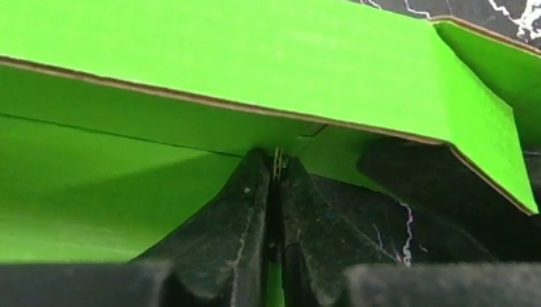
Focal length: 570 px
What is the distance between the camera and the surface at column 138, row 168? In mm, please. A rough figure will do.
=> 142
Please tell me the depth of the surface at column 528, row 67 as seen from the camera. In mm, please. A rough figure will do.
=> 90
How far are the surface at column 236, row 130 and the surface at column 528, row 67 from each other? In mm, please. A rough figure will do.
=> 60
